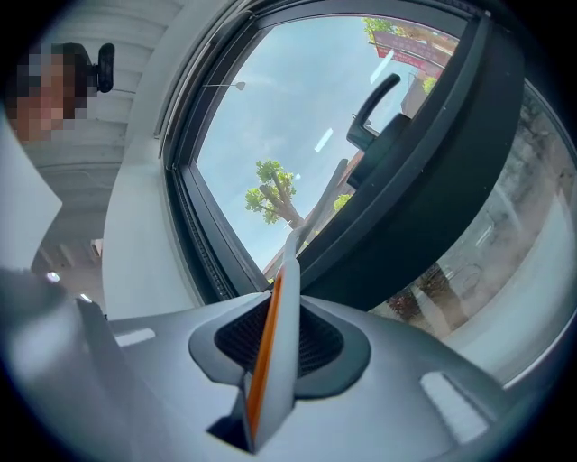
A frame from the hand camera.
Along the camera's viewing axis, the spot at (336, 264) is 133 mm out.
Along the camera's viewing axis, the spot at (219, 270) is 331 mm out.
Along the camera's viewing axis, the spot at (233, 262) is 359 mm out.
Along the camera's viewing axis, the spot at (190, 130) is 457 mm out.
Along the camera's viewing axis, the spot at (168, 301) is 247 mm out.
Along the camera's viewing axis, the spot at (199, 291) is 309 mm out.
